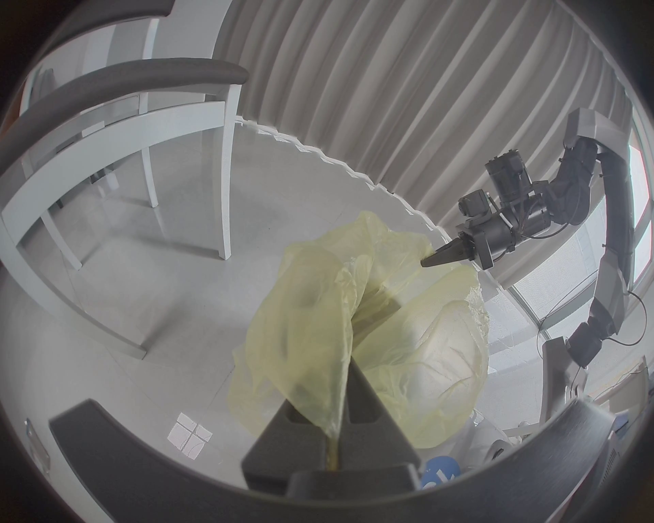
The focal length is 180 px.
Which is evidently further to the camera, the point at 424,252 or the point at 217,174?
the point at 217,174

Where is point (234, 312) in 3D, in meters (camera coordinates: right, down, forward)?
(-0.231, 0.126, 0.399)

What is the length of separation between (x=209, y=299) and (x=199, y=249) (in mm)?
169

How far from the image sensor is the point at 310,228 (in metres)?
0.692

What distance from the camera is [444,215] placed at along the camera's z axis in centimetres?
115.4

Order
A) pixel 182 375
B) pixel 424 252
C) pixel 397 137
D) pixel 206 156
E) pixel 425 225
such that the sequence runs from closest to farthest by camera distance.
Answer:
pixel 424 252
pixel 182 375
pixel 206 156
pixel 397 137
pixel 425 225

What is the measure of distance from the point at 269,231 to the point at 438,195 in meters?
1.231

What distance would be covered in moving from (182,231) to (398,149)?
129.2 centimetres

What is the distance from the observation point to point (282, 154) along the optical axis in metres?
1.042

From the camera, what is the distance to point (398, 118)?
91.9cm

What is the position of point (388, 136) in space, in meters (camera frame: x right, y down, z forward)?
(0.426, -0.875, 1.024)

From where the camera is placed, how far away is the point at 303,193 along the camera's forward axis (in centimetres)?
83.2

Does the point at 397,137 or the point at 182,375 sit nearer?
the point at 182,375

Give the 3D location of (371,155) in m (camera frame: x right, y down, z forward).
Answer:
(0.321, -0.780, 1.144)

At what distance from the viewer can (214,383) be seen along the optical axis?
289 mm

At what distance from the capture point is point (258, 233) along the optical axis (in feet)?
1.889

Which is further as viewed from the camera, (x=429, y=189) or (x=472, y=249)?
(x=429, y=189)

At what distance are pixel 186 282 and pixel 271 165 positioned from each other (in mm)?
791

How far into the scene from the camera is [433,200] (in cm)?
117.6

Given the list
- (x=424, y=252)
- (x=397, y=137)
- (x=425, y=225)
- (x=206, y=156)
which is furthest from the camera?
(x=425, y=225)

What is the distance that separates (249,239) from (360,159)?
1.043 metres

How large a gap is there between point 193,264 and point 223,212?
198mm

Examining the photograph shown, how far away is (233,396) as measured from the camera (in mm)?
285
